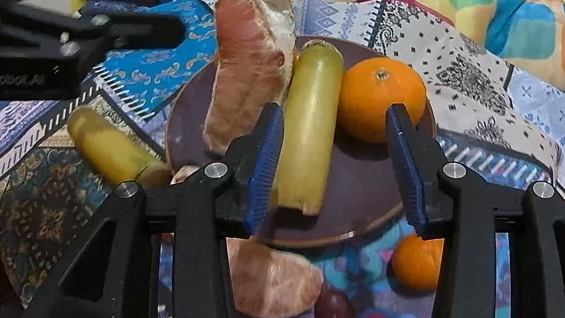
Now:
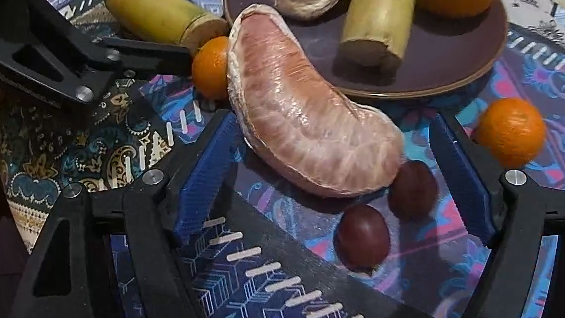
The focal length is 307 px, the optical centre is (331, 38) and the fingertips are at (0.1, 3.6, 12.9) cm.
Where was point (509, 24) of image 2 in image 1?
[442, 132]
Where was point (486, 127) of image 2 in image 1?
[398, 262]
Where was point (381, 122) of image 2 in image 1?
[298, 266]
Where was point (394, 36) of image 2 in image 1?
[308, 200]
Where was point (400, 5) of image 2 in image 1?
[313, 163]
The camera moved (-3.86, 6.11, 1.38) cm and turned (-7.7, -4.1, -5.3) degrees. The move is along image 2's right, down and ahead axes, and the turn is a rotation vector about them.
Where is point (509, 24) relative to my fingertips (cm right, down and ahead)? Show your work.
In image 1: (442, 132)
Lens distortion: too large to triangulate
Estimated depth ≈ 20.3 cm
Right of the camera ≈ 13.4 cm
Down from the camera ≈ -1.1 cm
From the fingertips = (right, down, depth) - fingertips = (13.4, -1.1, 20.3) - (0.1, 3.6, 12.9) = (13.3, -4.7, 7.4) cm
Between the fingers? no
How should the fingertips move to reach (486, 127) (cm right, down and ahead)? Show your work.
In image 1: (398, 262)
Lens distortion: too large to triangulate
Estimated depth ≈ 12.8 cm
Right of the camera ≈ 7.4 cm
Down from the camera ≈ 4.2 cm
From the fingertips = (right, down, depth) - fingertips = (7.4, 4.2, 12.8) - (0.1, 3.6, 12.9) = (7.3, 0.6, -0.1) cm
Between the fingers? no
